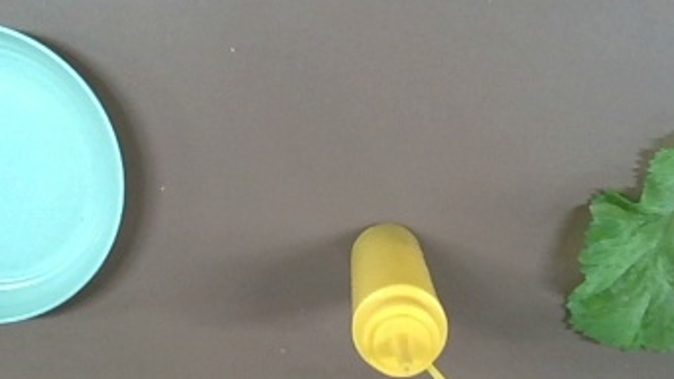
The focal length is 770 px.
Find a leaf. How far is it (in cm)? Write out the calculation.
Position in the image: (665, 263)
Endpoints: (660, 350), (666, 151)
Apparent span = sqrt((666 - 660)^2 + (350 - 151)^2) = 199 px
Physical span ≈ 13.8 cm
Depth = focal length * physical span / apparent span = 770 * 13.8 / 199 = 53.4 cm
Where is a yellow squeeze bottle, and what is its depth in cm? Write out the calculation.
Position in the image: (399, 314)
Endpoints: (372, 366), (447, 329)
Apparent span = sqrt((447 - 372)^2 + (366 - 329)^2) = 84 px
Physical span ≈ 4.1 cm
Depth = focal length * physical span / apparent span = 770 * 4.1 / 84 = 37.6 cm
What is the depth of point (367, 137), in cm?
49.7
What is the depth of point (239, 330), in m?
0.531
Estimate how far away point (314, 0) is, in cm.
47.8
